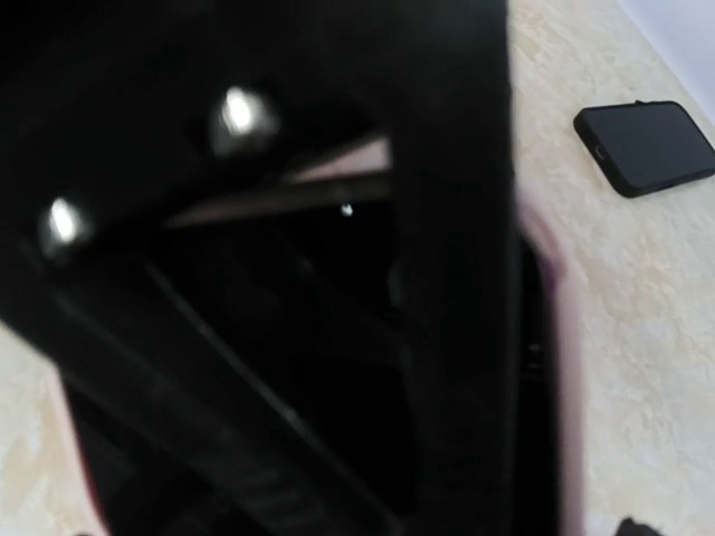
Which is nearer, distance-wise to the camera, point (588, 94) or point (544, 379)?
point (544, 379)

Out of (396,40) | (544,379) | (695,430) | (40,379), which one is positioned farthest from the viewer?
(695,430)

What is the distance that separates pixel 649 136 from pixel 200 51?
44.9cm

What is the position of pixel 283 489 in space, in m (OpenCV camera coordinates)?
(-0.008, 0.025, 0.061)

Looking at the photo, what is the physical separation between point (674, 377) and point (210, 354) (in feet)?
1.105

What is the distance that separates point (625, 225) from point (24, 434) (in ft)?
1.204

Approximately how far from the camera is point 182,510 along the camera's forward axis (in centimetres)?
7.9

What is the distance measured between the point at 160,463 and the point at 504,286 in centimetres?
5.6

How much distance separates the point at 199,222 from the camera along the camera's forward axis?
69 mm

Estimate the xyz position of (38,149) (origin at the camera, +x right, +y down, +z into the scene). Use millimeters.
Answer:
(-28, -10, 46)

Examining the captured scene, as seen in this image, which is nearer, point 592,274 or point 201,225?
point 201,225

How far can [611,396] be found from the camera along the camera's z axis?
29.5cm

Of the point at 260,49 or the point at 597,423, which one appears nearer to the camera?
the point at 260,49

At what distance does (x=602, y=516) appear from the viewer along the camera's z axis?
10.23 inches

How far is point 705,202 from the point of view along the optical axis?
417mm

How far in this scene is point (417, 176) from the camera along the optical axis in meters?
0.043

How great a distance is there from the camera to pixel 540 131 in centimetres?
38.0

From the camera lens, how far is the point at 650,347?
0.322m

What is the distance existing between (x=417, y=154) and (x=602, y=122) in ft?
1.337

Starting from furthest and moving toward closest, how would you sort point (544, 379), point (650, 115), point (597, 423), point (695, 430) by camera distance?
point (650, 115)
point (695, 430)
point (597, 423)
point (544, 379)

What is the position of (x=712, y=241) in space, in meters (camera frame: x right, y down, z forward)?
(0.278, -0.021, 0.396)

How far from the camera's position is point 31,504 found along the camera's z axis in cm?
18.6
